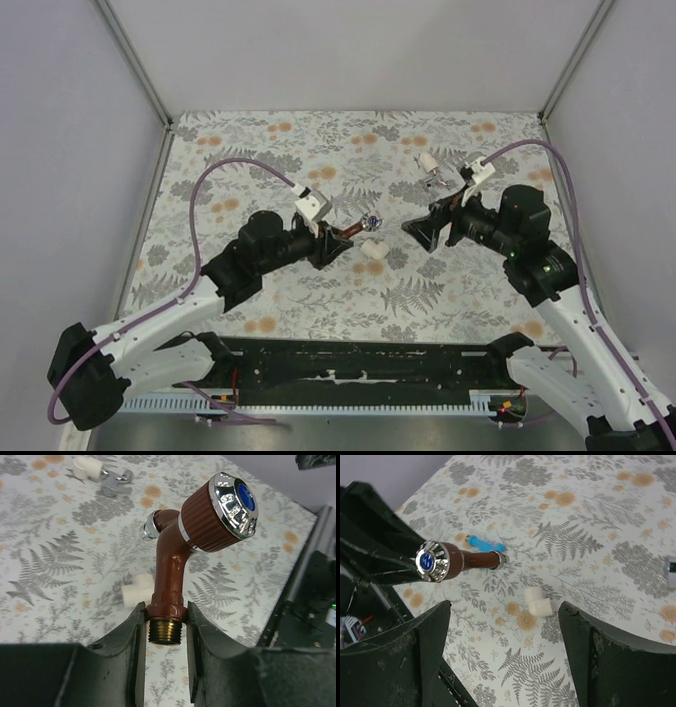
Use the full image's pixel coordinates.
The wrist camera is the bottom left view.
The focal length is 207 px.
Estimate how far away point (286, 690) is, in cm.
3.0
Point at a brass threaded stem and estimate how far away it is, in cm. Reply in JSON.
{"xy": [165, 630], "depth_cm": 12.1}
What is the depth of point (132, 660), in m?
0.072
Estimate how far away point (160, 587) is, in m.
0.130
